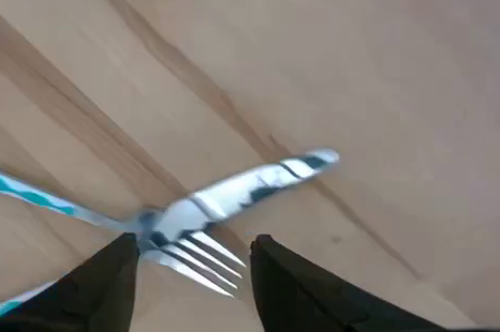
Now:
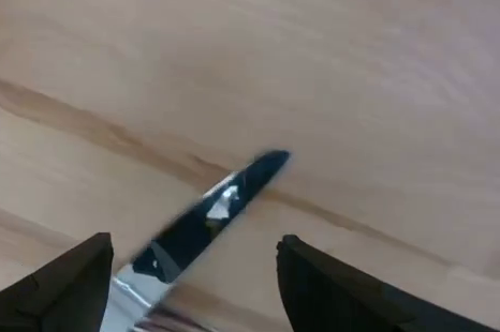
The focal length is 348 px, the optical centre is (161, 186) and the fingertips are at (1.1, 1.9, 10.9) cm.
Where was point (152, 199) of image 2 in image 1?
[227, 155]
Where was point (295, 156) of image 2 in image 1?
[338, 161]
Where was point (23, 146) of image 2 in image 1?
[152, 83]
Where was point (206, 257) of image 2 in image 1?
[245, 214]
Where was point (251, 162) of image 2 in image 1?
[304, 156]
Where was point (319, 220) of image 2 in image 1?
[338, 211]
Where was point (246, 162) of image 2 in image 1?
[303, 151]
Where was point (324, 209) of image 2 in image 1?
[345, 205]
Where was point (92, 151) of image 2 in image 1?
[200, 106]
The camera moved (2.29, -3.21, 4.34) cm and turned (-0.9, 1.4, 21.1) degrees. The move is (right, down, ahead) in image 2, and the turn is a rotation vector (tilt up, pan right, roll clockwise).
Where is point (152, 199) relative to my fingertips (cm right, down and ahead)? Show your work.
In image 1: (227, 155)
Lens distortion: small
With the camera's turn undone = (227, 155) rotated by (0.9, -1.4, -21.1) degrees = (202, 130)
Disparity in y = 130 - 199 = -69 px
Pixels from centre = 130 - 186 = -56 px
Depth = (focal length * move down - pixels from centre * move ahead) / disparity = (348 * (-3.21) - (-56) * 4.34) / (-69) = (-1117.08 - (-243.04)) / (-69) = -874.04 / (-69) = 12.7 cm
Right of the camera = (x - centre x) * depth / focal length = (152 - 161) * 12.7 / 348 = -0.3 cm
Down from the camera = (y - centre y) * depth / focal length = (199 - 186) * 12.7 / 348 = 0.5 cm
Offset = (right, down, depth) - fingertips = (-0.3, 0.5, 12.7) - (1.1, 1.9, 10.9) = (-1.4, -1.4, 1.8) cm
Would closing now pinch that exact spot? no
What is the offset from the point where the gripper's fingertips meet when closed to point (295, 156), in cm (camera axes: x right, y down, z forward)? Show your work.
In image 1: (338, 161)
Lens distortion: small
With the camera's turn undone = (338, 161) rotated by (0.9, -1.4, -21.1) degrees = (306, 96)
Disparity in y = 96 - 156 = -60 px
Pixels from centre = 96 - 186 = -90 px
Depth = (focal length * move down - pixels from centre * move ahead) / disparity = (348 * (-3.21) - (-90) * 4.34) / (-60) = (-1117.08 - (-390.6)) / (-60) = -726.48 / (-60) = 12.1 cm
Right of the camera = (x - centre x) * depth / focal length = (295 - 161) * 12.1 / 348 = 4.7 cm
Down from the camera = (y - centre y) * depth / focal length = (156 - 186) * 12.1 / 348 = -1.0 cm
Offset = (right, down, depth) - fingertips = (4.7, -1.0, 12.1) - (1.1, 1.9, 10.9) = (3.6, -2.9, 1.2) cm
Would closing now pinch that exact spot? no
